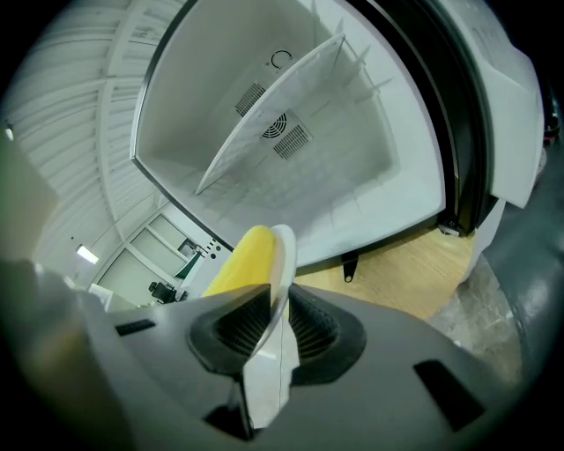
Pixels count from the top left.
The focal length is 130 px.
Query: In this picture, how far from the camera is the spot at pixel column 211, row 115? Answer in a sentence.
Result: From the viewpoint of this photo, the spot at pixel column 211, row 115 is 27.3 centimeters away.
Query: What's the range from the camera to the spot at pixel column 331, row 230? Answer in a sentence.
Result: In camera coordinates, the spot at pixel column 331, row 230 has a depth of 27.0 centimeters.
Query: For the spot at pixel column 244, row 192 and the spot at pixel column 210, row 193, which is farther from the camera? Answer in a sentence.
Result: Comparing the spot at pixel column 210, row 193 and the spot at pixel column 244, row 192, the more distant object is the spot at pixel column 244, row 192.
